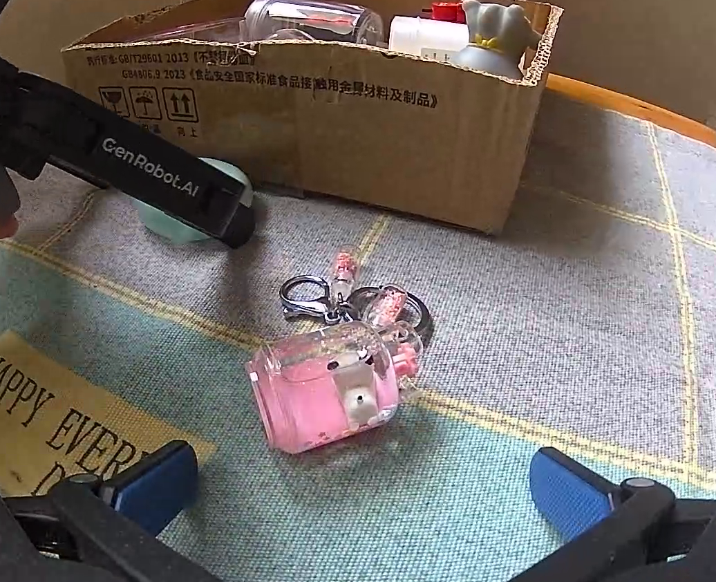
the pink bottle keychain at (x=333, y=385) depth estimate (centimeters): 13.9
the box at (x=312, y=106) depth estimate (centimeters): 21.4
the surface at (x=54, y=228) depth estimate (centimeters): 24.1
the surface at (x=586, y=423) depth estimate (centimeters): 16.1
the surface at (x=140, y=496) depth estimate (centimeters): 9.7
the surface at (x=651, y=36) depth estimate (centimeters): 105.7
